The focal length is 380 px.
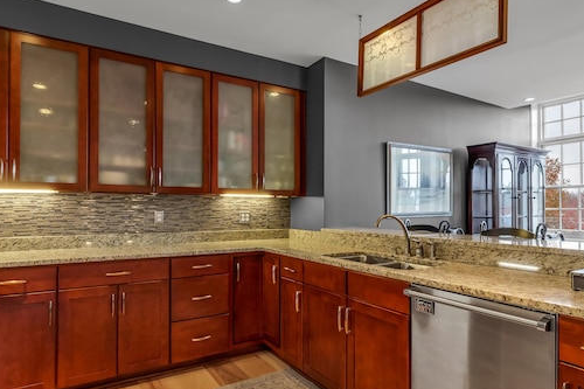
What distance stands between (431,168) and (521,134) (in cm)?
249

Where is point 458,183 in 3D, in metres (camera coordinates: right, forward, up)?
(2.24, 5.15, 0.14)

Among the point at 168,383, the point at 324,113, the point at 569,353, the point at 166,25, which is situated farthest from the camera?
the point at 324,113

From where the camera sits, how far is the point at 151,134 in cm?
310

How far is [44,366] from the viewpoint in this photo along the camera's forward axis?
231 cm

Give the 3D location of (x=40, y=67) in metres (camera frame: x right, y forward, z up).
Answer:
(-1.80, 2.69, 0.91)

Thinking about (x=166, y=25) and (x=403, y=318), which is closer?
(x=403, y=318)

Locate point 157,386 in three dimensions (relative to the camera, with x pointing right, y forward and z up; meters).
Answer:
(-0.94, 2.57, -1.34)

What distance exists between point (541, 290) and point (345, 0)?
2.22 meters

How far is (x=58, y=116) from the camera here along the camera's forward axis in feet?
9.02

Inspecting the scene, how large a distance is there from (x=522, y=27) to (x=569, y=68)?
1465 mm

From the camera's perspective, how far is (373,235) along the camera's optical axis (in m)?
2.91

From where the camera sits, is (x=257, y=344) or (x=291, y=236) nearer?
(x=257, y=344)

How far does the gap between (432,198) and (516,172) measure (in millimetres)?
1611

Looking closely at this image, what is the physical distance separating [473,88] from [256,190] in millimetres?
3225

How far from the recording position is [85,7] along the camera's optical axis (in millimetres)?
2799

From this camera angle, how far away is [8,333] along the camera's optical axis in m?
2.22

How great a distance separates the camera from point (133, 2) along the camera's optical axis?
9.00 ft

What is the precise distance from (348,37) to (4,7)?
101 inches

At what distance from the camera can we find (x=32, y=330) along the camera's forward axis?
229 cm

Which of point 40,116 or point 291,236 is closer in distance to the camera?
point 40,116

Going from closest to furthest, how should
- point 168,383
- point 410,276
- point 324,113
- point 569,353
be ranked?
point 569,353 < point 410,276 < point 168,383 < point 324,113

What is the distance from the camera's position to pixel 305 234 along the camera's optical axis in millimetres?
3712
